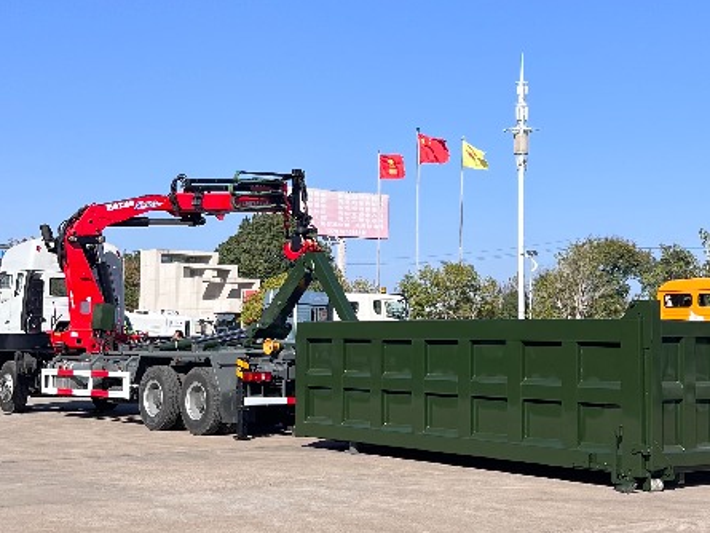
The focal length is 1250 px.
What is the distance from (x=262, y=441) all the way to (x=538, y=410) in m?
6.04

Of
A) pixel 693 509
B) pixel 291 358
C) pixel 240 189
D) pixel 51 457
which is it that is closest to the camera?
pixel 693 509

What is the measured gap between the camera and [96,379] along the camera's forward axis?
23.1 metres

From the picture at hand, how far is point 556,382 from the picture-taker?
14280 mm

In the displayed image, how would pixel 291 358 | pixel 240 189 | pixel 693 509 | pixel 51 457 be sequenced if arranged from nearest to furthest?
pixel 693 509 < pixel 51 457 < pixel 291 358 < pixel 240 189

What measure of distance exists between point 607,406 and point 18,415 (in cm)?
1458

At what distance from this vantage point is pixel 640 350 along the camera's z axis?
13474 millimetres

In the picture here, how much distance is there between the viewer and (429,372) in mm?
15952

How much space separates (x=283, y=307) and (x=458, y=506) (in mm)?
10196

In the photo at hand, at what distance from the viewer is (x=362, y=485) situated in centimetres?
1377

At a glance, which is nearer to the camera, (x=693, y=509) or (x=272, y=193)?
(x=693, y=509)

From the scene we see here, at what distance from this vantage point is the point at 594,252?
73.0 meters

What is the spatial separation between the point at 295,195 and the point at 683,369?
10783 mm

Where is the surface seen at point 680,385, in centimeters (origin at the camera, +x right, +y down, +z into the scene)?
(361, 132, 1391)

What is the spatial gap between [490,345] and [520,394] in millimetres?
747

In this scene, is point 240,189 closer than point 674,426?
No

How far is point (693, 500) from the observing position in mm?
12938

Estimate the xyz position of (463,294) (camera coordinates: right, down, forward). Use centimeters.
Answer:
(502, 129, 5796)

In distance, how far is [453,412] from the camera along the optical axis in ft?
51.1

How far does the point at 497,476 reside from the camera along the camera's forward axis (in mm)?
14826

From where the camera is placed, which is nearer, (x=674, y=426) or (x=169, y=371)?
(x=674, y=426)

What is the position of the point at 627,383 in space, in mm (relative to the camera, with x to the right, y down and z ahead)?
(2956, 1271, 13581)

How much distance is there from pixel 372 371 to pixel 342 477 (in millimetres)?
2628
